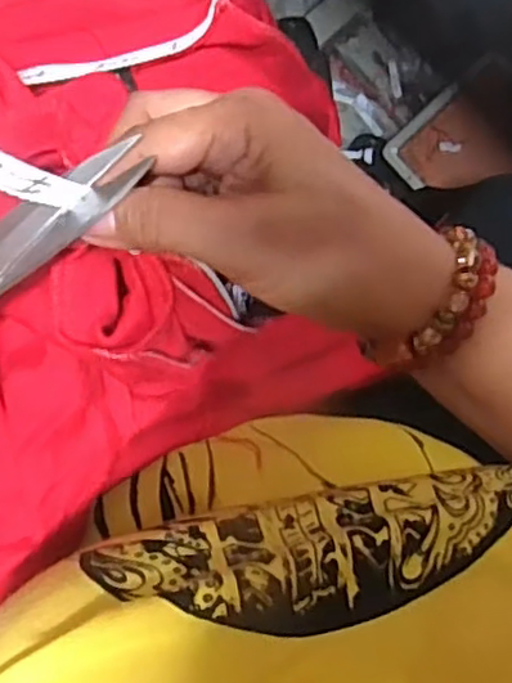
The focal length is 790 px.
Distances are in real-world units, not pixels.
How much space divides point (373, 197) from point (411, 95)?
0.819 metres

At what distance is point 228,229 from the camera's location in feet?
0.787

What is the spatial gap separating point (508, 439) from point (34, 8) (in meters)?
0.282

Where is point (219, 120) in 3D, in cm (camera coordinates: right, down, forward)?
(-1.1, -7.0, 25.0)

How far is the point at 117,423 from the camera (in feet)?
1.204

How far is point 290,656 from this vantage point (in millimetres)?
233

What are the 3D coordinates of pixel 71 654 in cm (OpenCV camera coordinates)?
(-4.9, 8.4, 21.7)

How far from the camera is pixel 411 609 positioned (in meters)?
0.241

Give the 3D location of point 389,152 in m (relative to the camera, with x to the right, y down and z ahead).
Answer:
(0.174, -0.247, 1.009)

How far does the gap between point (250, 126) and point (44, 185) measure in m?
0.066

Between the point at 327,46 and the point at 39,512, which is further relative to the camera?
the point at 327,46

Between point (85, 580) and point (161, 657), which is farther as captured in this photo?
point (85, 580)

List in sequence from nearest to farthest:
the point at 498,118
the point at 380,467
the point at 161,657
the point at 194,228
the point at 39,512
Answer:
the point at 161,657 → the point at 194,228 → the point at 39,512 → the point at 380,467 → the point at 498,118

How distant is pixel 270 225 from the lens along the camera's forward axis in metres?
0.240

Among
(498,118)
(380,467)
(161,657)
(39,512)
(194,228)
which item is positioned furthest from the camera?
(498,118)

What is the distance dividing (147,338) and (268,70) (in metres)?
0.258

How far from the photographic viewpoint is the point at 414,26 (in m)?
1.004

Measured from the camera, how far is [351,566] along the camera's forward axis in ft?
0.789

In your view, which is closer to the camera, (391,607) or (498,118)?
(391,607)

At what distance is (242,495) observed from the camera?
0.376m

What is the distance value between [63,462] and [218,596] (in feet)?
0.479

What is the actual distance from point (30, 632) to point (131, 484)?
0.152 meters

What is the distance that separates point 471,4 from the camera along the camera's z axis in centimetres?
92.9
